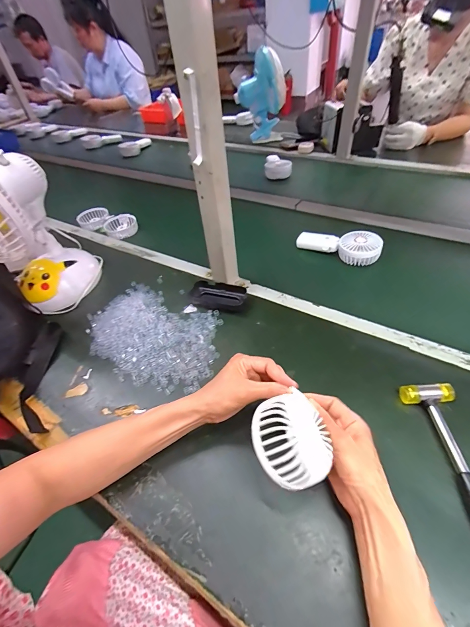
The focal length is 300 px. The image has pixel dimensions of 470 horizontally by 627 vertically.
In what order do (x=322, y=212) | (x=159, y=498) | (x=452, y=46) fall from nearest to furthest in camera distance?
(x=159, y=498) → (x=322, y=212) → (x=452, y=46)

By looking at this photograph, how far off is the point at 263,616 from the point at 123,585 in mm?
225

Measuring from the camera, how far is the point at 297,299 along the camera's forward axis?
0.581 meters

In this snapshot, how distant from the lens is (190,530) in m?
0.348

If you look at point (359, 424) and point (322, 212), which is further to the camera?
point (322, 212)

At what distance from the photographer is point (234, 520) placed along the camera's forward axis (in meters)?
0.351

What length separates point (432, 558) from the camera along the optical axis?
0.311 m

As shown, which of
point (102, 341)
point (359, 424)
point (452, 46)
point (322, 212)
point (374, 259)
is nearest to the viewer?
point (359, 424)

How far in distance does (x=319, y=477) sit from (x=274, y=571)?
12.1 centimetres

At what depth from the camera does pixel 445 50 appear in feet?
3.400

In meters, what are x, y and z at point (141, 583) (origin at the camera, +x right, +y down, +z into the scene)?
(-0.129, 0.371, 0.415)

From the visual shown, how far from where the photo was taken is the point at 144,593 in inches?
15.95

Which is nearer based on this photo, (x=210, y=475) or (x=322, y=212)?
(x=210, y=475)

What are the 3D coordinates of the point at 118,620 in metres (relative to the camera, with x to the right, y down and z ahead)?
(-0.145, 0.383, 0.376)

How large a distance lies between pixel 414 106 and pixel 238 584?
1.493 metres

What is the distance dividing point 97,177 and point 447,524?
1354 millimetres

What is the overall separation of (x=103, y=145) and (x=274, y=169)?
34.54 inches

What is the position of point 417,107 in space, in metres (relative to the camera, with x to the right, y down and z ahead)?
(0.684, -0.770, 1.131)

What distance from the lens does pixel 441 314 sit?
76.3 centimetres

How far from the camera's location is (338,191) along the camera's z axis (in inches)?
43.97

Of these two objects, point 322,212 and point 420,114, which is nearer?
point 322,212

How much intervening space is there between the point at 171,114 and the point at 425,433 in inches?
65.11

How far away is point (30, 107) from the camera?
2068mm
